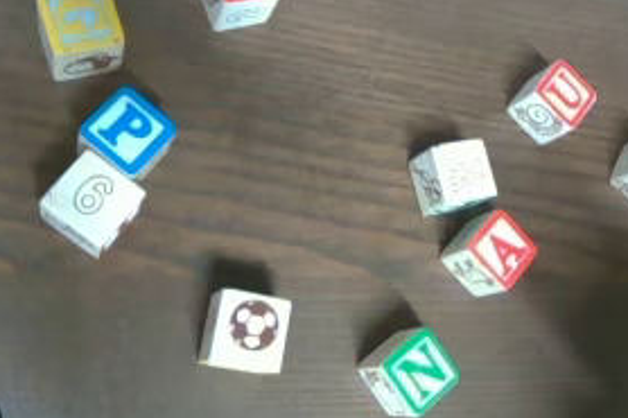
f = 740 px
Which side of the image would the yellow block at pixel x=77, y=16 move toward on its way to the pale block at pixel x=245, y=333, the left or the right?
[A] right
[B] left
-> [A]
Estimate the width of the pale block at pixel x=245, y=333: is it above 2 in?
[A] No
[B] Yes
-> [A]
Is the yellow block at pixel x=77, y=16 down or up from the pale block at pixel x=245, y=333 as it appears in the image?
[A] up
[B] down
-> [A]
